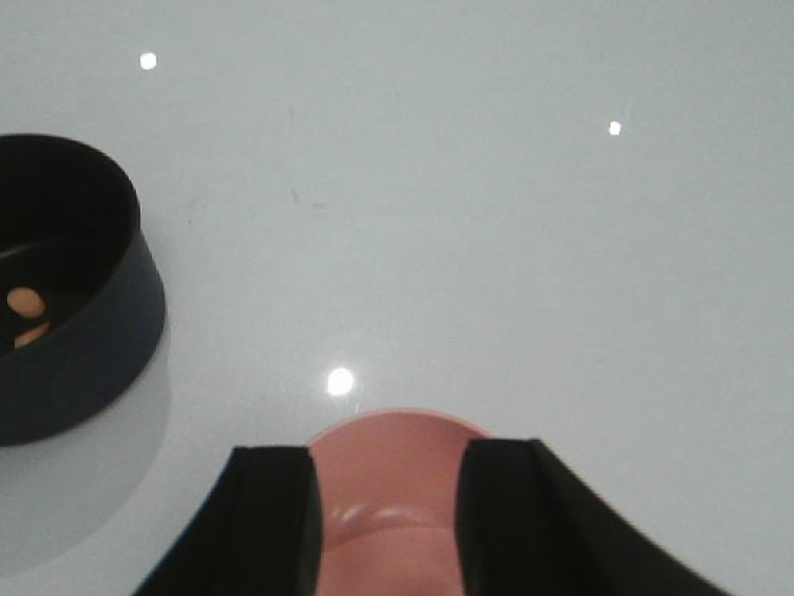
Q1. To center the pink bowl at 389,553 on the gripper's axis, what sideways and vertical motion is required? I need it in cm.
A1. Right by 0.4 centimetres, down by 16.3 centimetres

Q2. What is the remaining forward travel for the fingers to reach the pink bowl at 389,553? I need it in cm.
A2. Around 18.2 centimetres

